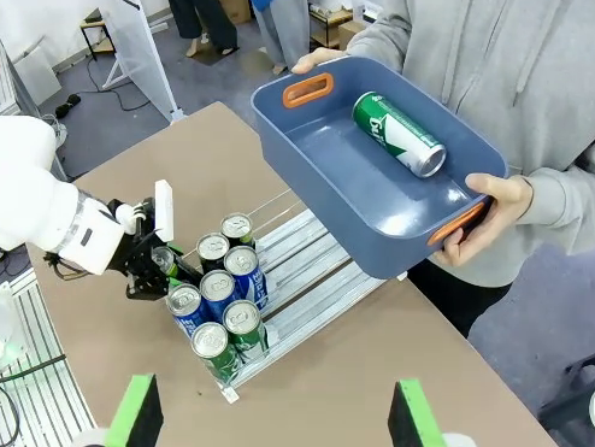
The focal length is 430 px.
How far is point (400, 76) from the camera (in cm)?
52.9
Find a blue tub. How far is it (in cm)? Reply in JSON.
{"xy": [387, 215], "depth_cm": 53.0}
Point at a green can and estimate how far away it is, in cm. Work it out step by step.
Location: (211, 346)
Endpoints: (204, 362), (229, 341)
Span in pixels = √((229 − 204)² + (362 − 341)²) = 33 px
Actual span ≈ 4.5 cm
Distance from the camera = focal length × actual span ÷ span in pixels = 430 × 4.5 ÷ 33 = 58.6 cm
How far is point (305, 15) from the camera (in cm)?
205.5
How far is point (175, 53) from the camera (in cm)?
279.5
